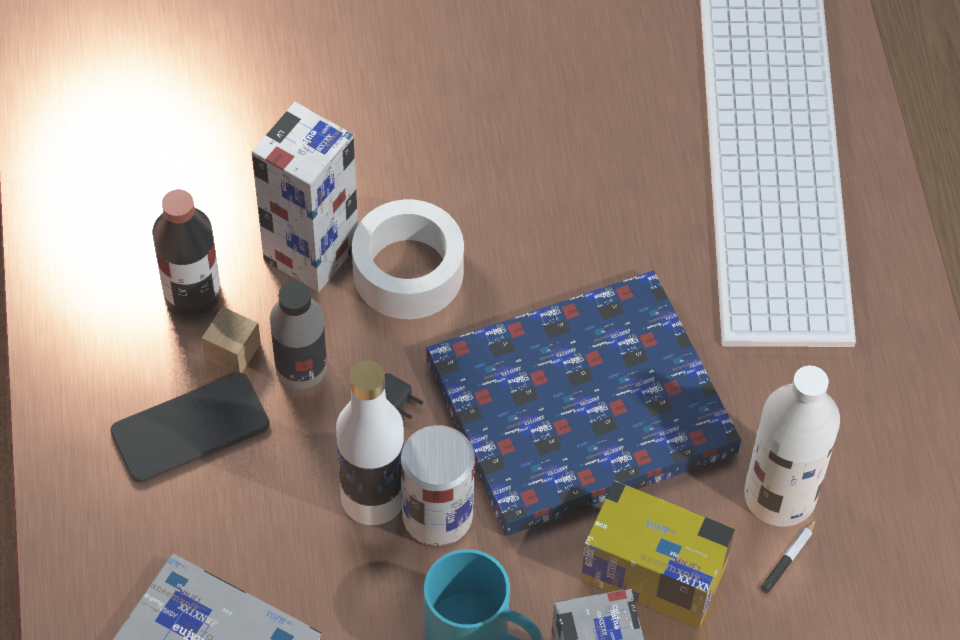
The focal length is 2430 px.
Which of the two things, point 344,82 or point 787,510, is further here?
point 344,82

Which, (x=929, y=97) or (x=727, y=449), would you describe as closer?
(x=727, y=449)

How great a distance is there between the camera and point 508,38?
8.434 feet

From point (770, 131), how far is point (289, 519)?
2.124 feet

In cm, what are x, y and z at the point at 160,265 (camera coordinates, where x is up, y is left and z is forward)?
(5.2, 30.6, 232.9)

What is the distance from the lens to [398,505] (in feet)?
7.441

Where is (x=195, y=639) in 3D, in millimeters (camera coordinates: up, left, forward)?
(-288, 257, 2193)

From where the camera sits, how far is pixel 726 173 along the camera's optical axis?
246.6 centimetres

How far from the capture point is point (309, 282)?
239.9 centimetres

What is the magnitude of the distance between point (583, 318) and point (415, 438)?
26.1 cm

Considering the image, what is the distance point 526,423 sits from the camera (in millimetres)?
2301

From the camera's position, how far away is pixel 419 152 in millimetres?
2494

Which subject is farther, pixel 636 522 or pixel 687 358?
pixel 687 358

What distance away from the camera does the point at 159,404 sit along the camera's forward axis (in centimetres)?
232.9

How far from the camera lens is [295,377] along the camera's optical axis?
2.329 m

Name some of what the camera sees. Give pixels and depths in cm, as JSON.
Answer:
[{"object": "cube", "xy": [231, 340], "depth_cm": 232.9}]

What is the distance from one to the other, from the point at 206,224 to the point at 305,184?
117 mm

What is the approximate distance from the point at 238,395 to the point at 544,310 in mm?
308
